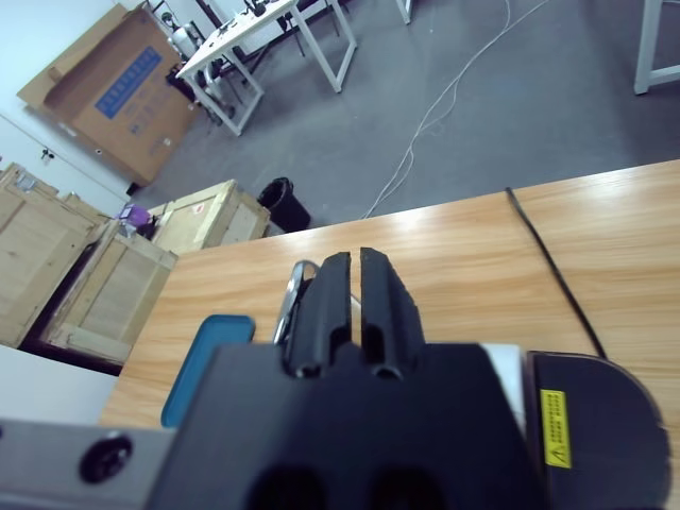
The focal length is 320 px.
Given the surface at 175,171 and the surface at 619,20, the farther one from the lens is the surface at 175,171.
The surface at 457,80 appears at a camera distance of 1.93 metres.
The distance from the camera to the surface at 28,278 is 0.80 metres.
